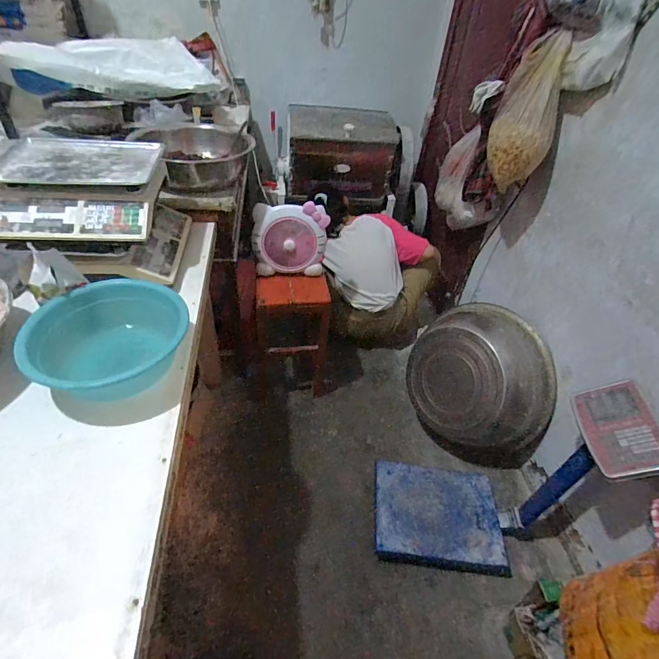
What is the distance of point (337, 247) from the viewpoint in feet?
5.824

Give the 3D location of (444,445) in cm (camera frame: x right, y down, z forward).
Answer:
(46.1, 46.4, 160.2)

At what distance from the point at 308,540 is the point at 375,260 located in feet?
3.673

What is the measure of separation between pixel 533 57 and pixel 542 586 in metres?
1.474

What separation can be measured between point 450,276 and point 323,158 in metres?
0.850

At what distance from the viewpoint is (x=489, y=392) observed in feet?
4.352

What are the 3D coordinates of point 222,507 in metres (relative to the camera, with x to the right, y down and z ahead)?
(-0.357, 0.592, 1.327)

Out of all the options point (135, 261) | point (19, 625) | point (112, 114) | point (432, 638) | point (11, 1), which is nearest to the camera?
point (19, 625)

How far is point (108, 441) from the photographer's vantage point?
0.660 meters

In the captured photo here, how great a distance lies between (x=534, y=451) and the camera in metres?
1.434

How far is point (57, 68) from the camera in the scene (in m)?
1.249

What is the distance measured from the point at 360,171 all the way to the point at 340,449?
1305 millimetres

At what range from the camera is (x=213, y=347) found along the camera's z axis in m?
1.508

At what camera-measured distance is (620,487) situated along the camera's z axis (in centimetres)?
108.6

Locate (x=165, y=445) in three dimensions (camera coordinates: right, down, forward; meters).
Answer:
(-0.271, 0.192, 0.661)

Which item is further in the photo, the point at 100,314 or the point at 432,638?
the point at 432,638

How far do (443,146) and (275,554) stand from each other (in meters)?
1.960

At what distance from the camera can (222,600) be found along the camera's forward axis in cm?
115.0

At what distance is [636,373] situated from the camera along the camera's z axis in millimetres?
1047

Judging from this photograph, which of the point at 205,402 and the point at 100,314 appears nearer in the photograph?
the point at 100,314

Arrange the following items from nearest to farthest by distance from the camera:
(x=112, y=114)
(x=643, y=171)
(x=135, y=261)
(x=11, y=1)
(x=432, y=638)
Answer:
1. (x=135, y=261)
2. (x=643, y=171)
3. (x=432, y=638)
4. (x=112, y=114)
5. (x=11, y=1)

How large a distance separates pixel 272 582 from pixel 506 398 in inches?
36.39

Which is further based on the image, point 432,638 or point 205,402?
point 205,402
